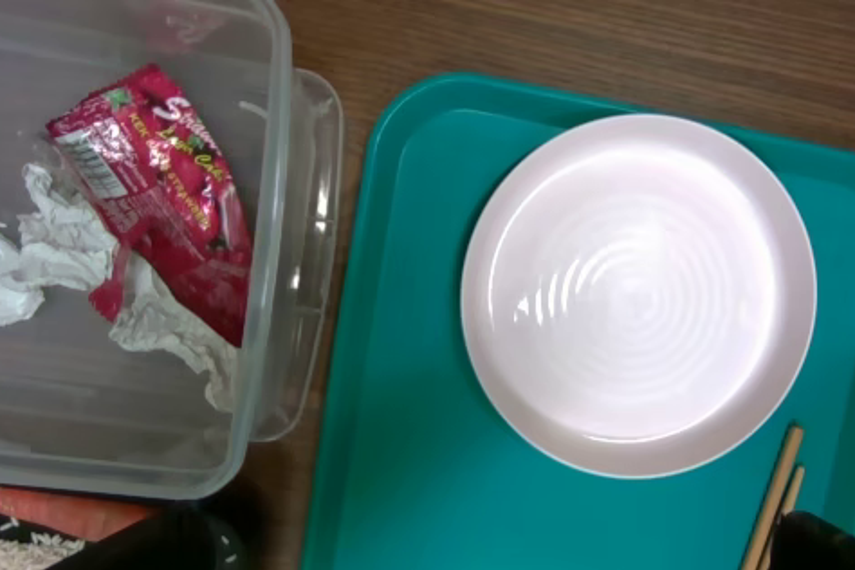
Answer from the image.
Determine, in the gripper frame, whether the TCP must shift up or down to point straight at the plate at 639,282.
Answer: Down
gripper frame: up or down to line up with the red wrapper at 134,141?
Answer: Up
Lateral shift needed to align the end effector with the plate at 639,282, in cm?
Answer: Right 7.8 centimetres
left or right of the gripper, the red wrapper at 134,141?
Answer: Left
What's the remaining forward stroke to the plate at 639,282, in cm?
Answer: 22.4 centimetres
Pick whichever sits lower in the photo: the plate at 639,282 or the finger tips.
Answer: The finger tips
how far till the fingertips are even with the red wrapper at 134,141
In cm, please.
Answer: 21.0 centimetres
